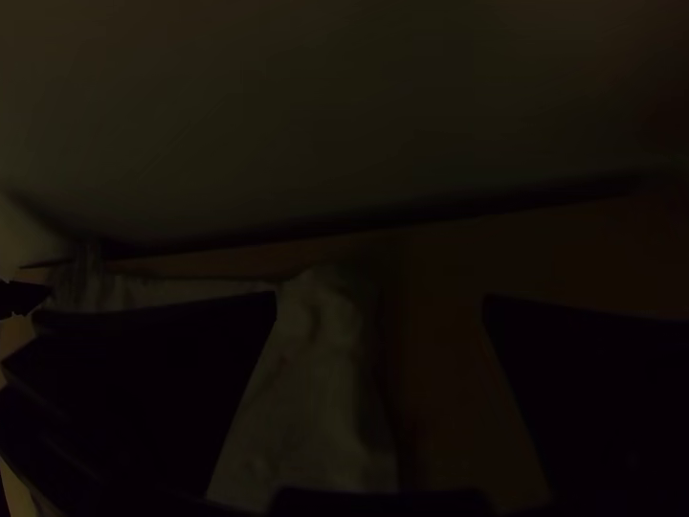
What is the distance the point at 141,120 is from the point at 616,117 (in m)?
0.39

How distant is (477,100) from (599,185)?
0.17 meters

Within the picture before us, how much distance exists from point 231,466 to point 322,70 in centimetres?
29.7

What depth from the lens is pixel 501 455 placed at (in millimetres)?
174

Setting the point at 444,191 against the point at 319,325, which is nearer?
the point at 319,325

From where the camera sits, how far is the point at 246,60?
169 mm

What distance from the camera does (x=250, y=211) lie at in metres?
0.32

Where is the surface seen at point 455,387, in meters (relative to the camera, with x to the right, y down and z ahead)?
(0.074, 0.091, 0.205)

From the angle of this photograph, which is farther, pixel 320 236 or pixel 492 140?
pixel 320 236

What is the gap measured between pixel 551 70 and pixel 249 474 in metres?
0.37

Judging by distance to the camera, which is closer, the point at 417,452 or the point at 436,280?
the point at 417,452

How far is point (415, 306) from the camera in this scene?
0.782ft

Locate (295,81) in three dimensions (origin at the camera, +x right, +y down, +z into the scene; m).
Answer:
(-0.034, -0.110, 0.186)

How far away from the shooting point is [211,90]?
0.19 m

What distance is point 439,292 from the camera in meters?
0.24

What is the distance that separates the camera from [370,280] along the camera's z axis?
254 millimetres

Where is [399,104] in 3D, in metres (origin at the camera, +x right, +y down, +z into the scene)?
(0.036, -0.103, 0.202)

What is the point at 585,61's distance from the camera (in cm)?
14.7

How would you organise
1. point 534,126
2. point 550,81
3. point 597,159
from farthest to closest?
1. point 597,159
2. point 534,126
3. point 550,81

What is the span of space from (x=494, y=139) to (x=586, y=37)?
0.11 meters

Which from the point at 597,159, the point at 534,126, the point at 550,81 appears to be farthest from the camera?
the point at 597,159

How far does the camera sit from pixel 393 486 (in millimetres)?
175

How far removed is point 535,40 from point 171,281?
0.38 m
